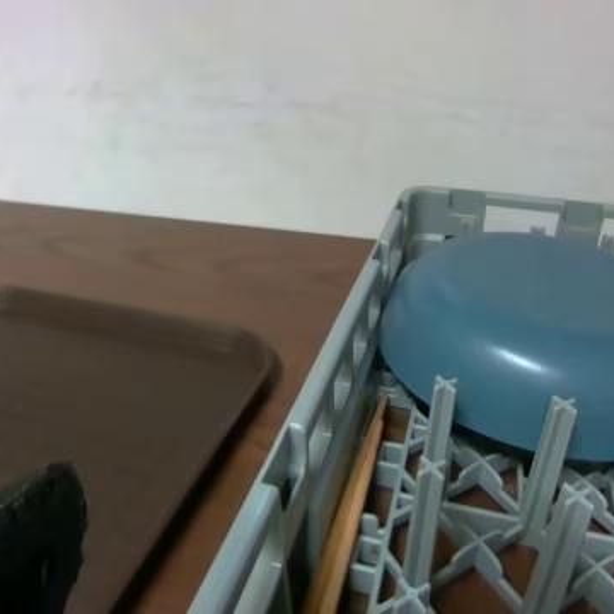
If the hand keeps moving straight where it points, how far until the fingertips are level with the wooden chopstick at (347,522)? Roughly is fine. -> 0.13 m
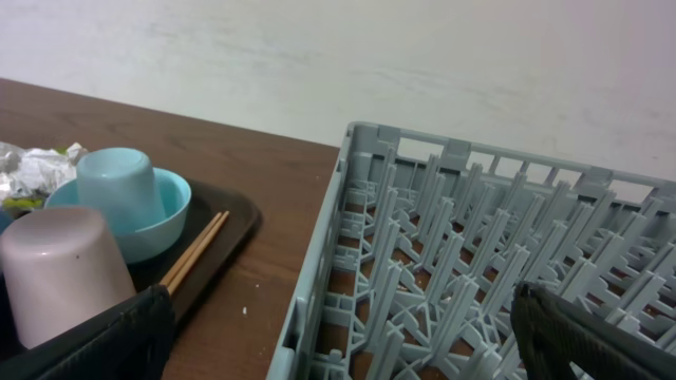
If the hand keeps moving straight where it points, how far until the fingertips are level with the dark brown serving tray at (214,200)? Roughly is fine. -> 0.29 m
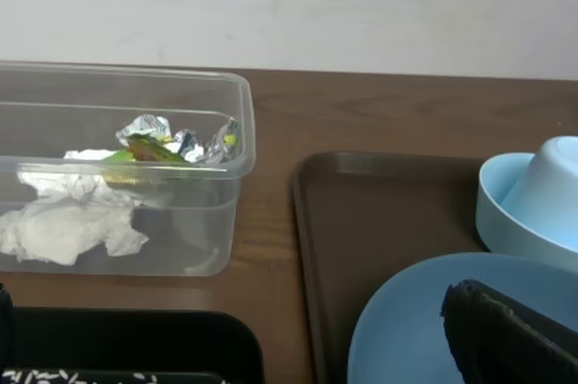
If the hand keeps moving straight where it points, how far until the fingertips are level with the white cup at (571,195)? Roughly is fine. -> 0.17 m
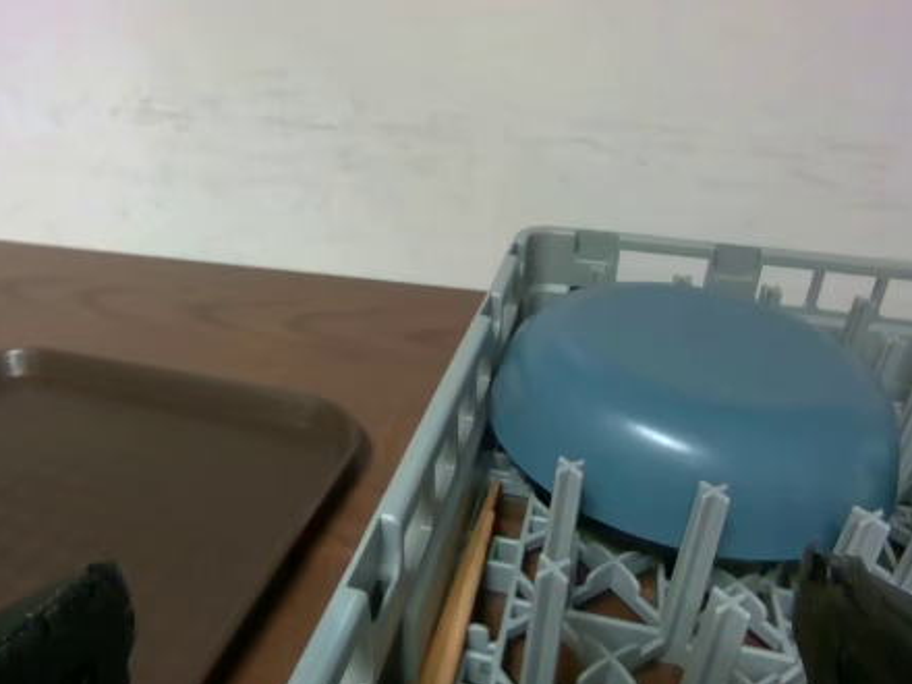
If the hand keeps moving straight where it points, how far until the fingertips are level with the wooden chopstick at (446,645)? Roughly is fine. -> 0.13 m
